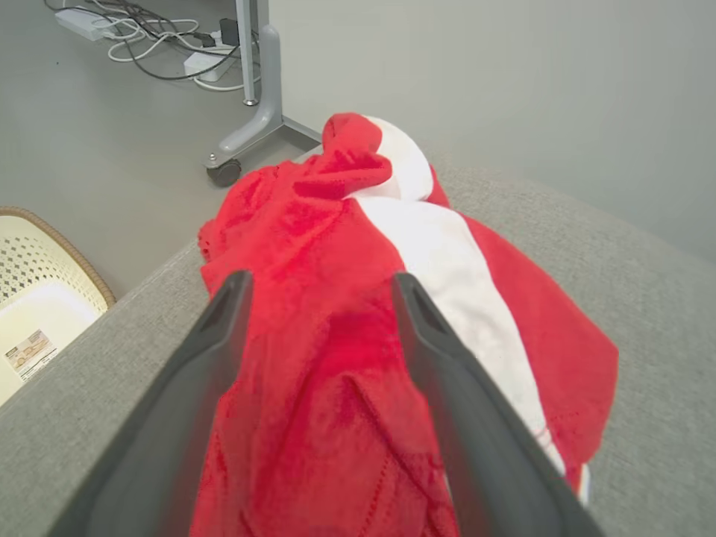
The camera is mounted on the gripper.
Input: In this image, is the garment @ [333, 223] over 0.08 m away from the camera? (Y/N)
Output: Y
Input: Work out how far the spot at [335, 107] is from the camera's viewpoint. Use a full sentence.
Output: The distance from the camera to the spot at [335, 107] is 0.669 m.
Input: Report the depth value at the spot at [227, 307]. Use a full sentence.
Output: The range from the camera to the spot at [227, 307] is 0.085 m.
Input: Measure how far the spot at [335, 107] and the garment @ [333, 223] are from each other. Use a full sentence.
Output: A straight line from the spot at [335, 107] to the garment @ [333, 223] would be 0.588 m long.
